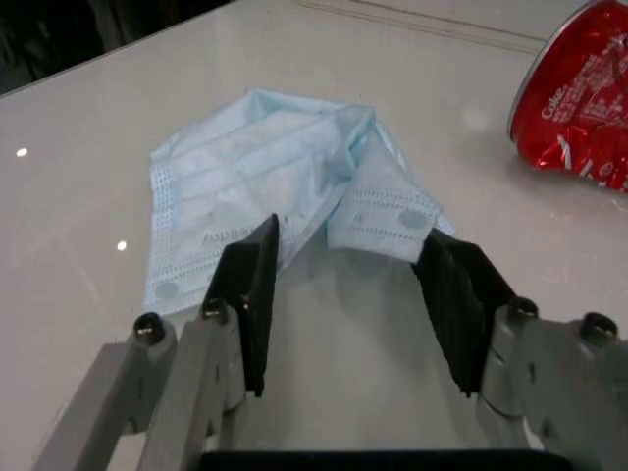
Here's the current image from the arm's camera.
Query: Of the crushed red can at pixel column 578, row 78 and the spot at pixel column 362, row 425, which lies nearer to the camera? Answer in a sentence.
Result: Of the crushed red can at pixel column 578, row 78 and the spot at pixel column 362, row 425, the lower depth value goes to the spot at pixel column 362, row 425.
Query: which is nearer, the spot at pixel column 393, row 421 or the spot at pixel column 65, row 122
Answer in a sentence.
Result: Between the spot at pixel column 393, row 421 and the spot at pixel column 65, row 122, the lens is nearest to the spot at pixel column 393, row 421.
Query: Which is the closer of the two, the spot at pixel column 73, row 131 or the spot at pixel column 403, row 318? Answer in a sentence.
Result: In this photo, of the spot at pixel column 73, row 131 and the spot at pixel column 403, row 318, the one closer to the camera is the spot at pixel column 403, row 318.
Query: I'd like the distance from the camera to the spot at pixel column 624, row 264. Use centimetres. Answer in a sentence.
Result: From the viewpoint of this photo, the spot at pixel column 624, row 264 is 11.5 cm away.
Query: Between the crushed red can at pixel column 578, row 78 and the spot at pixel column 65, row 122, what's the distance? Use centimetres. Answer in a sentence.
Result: The Euclidean distance from the crushed red can at pixel column 578, row 78 to the spot at pixel column 65, row 122 measures 24.8 cm.
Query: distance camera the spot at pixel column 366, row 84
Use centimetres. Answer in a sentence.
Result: The distance between the lens and the spot at pixel column 366, row 84 is 19.2 cm.
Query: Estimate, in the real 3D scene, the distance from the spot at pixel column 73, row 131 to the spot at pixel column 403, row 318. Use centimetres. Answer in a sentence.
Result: The spot at pixel column 73, row 131 and the spot at pixel column 403, row 318 are 18.1 cm apart.
